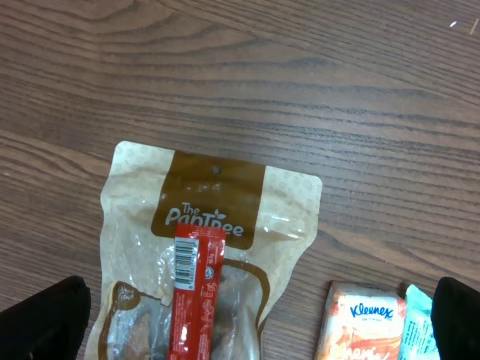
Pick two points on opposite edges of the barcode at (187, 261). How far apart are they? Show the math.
Actual span ≈ 3.3 cm
Opposite edges: (187, 238), (187, 289)
Apparent span = 289 - 238 = 51 px
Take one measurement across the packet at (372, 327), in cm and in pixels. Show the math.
Actual span ≈ 5.4 cm
Opposite edges: (324, 319), (401, 333)
Apparent span = √((401 - 324)² + (333 - 319)²) = 78 px
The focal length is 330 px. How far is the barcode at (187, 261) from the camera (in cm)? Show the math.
Distance = focal length · actual span / apparent span = 330 · 3.3 / 51 = 21.4 cm
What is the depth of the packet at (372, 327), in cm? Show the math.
Distance = focal length · actual span / apparent span = 330 · 5.4 / 78 = 22.8 cm
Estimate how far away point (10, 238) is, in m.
0.241
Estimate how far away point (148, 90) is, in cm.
24.2
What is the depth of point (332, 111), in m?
0.246
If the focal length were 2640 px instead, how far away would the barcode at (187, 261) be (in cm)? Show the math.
Distance = focal length · actual span / apparent span = 2640 · 3.3 / 51 = 170.8 cm
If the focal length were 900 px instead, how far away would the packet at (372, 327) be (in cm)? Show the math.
Distance = focal length · actual span / apparent span = 900 · 5.4 / 78 = 62.3 cm
